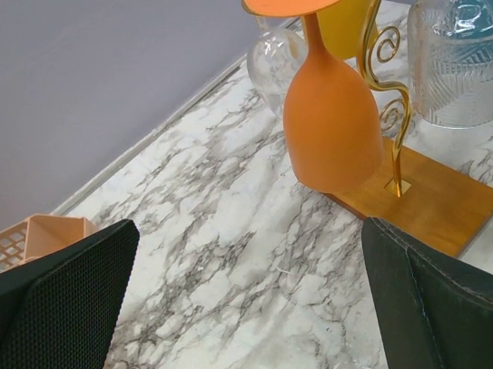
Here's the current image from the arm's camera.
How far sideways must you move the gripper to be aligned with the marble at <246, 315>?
left 1.8 cm

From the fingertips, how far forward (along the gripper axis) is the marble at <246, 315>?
10.0 cm

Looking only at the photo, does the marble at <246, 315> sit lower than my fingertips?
yes

